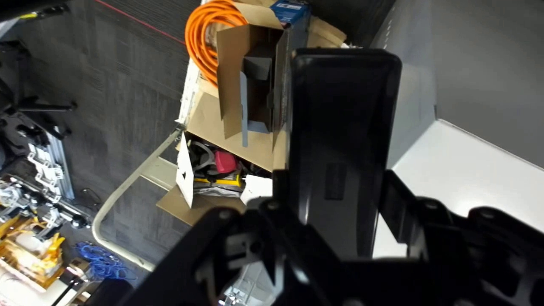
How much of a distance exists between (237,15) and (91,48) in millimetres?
921

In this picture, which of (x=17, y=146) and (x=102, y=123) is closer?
(x=102, y=123)

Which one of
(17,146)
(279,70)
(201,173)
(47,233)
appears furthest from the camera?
(47,233)

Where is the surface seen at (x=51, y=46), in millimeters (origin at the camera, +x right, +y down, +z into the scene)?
(-1139, -546, 1598)

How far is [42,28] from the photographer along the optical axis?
5.072 feet

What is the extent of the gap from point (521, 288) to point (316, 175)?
0.278 feet

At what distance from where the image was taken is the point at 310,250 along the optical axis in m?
0.091

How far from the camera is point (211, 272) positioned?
9.6cm

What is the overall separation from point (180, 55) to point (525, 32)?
3.958 ft

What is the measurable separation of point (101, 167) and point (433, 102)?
2282 mm

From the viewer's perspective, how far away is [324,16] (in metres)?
1.142

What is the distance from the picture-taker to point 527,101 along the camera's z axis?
0.331 metres

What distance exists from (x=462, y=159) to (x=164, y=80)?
1.451m

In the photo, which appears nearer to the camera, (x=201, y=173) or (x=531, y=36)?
(x=531, y=36)

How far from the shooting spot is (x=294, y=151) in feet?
0.484

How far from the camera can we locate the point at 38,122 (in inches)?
71.64

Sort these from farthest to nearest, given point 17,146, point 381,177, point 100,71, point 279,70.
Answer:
point 17,146 > point 100,71 > point 279,70 > point 381,177

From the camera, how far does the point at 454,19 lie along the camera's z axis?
0.478 meters

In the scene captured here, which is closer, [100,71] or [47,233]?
[100,71]

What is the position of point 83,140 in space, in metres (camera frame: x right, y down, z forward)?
(-1.222, -0.083, 2.004)

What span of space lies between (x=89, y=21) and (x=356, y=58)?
5.449 feet

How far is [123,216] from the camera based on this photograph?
8.245ft

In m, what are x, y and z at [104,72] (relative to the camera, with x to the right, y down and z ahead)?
(-0.863, -0.411, 1.589)
